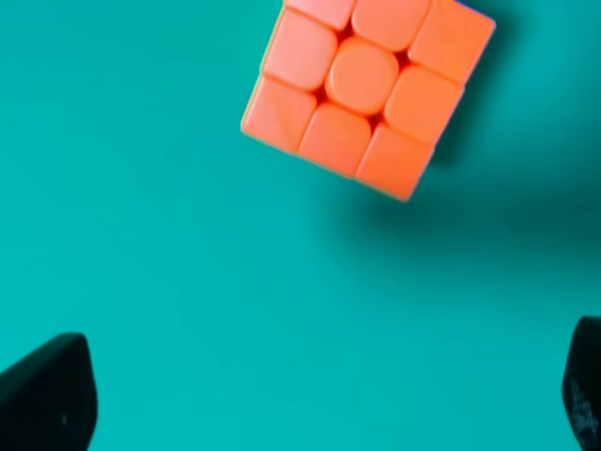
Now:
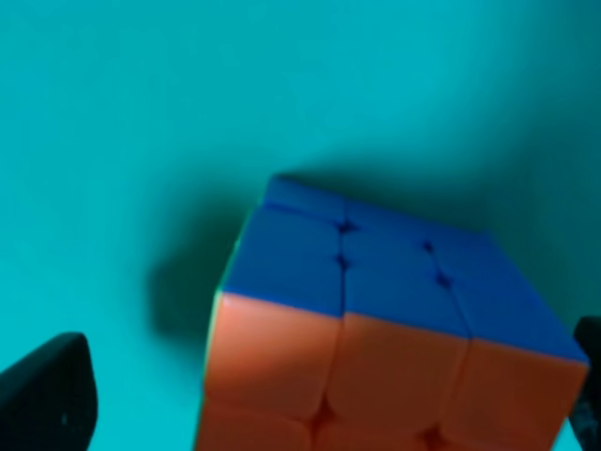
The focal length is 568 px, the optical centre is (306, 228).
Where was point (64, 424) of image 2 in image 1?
on the gripper
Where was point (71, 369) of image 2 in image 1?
on the gripper
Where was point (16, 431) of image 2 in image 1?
on the gripper
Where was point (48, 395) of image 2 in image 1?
on the gripper
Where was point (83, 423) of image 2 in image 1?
on the gripper
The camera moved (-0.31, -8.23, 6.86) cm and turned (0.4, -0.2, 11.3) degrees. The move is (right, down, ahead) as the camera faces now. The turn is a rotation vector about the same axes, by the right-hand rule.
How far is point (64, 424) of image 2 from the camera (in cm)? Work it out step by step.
In image 1: it moves with the camera, so can't triangulate
Depth ≈ 9.0 cm
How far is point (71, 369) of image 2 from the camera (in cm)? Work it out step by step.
In image 1: it moves with the camera, so can't triangulate
Depth ≈ 10.0 cm
